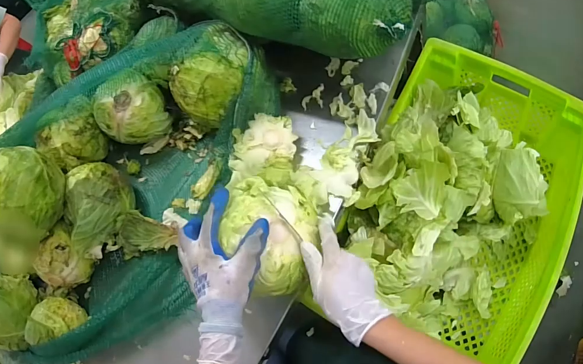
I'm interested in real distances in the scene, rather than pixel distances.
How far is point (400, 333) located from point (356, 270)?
0.301 feet

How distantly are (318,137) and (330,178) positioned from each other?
3.27 inches

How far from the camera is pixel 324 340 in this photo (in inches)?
21.81

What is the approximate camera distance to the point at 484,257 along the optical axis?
67.3cm

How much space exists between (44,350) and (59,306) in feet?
0.304

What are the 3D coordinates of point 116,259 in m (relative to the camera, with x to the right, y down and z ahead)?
(-0.326, 0.147, 0.604)

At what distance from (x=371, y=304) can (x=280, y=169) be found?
0.231 meters

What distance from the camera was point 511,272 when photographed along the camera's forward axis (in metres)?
0.639

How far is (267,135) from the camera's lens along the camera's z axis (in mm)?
576

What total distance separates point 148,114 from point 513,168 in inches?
25.62

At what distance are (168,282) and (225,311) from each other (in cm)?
22.3

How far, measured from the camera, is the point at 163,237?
56.4cm

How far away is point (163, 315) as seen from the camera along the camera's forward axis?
538 mm

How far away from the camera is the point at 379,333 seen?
372 millimetres

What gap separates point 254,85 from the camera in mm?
557

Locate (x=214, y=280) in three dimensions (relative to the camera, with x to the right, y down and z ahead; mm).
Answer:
(-84, 109, 379)

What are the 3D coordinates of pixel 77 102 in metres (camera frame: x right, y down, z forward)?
(-0.429, -0.164, 0.623)

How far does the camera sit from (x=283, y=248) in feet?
1.379
